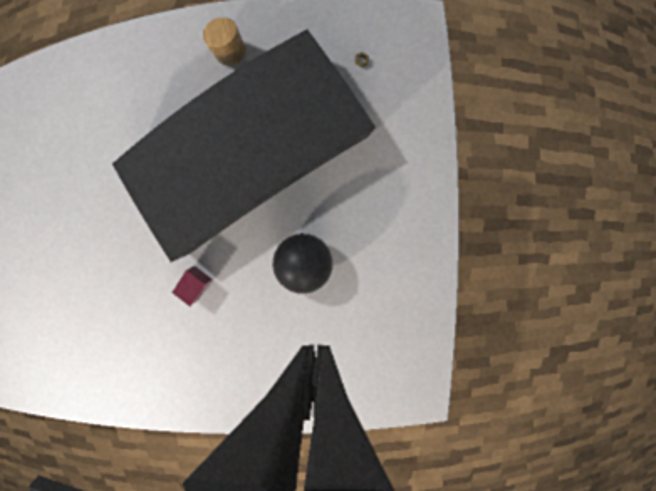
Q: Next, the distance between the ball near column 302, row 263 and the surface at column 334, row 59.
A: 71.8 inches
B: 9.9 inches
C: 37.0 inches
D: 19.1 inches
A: B
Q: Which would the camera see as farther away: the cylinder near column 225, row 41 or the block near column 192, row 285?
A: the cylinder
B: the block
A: B
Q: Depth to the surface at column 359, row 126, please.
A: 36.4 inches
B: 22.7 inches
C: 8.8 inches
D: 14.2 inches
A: D
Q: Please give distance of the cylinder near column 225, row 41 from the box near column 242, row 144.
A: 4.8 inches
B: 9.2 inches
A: A
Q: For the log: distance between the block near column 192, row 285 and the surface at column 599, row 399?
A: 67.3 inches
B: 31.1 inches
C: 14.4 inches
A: A
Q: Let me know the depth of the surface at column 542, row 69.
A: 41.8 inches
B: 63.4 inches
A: A
